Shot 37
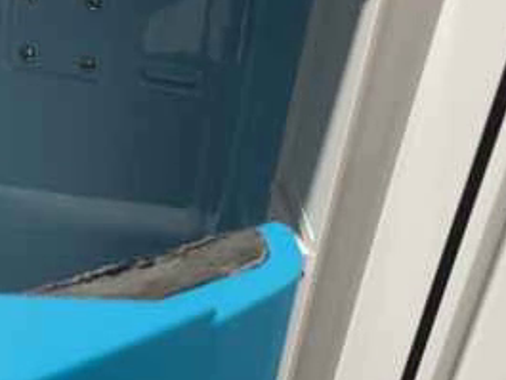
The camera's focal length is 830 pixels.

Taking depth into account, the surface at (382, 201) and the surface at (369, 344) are 2 inches apart.
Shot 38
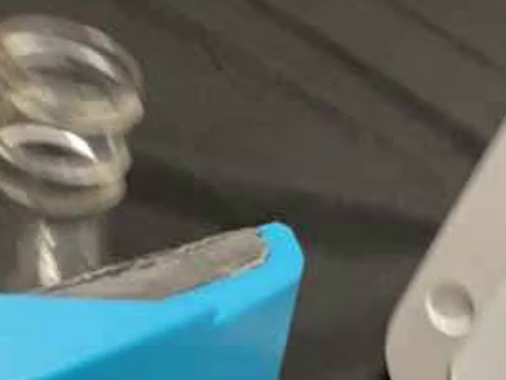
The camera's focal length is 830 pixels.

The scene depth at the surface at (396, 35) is 25 inches.
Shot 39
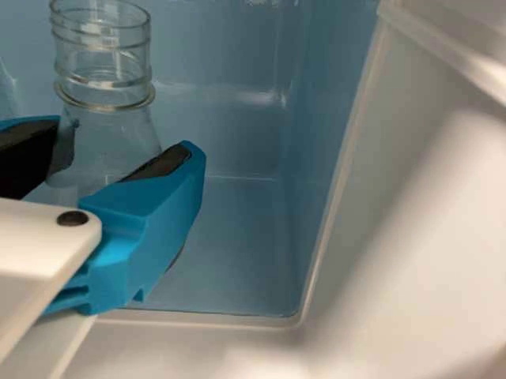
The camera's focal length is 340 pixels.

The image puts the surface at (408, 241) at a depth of 4 inches.
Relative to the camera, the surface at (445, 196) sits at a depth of 3 inches.
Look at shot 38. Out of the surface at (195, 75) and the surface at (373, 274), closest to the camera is the surface at (373, 274).
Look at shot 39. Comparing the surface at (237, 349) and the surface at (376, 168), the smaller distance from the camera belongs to the surface at (376, 168).
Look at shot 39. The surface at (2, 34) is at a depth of 9 inches.
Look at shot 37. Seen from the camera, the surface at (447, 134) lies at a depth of 9 inches.
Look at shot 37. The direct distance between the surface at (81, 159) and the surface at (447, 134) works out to 11 inches.
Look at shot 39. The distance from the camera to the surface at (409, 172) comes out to 3 inches.
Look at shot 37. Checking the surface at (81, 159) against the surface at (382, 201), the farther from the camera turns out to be the surface at (81, 159).
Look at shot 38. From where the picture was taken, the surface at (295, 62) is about 21 inches away.
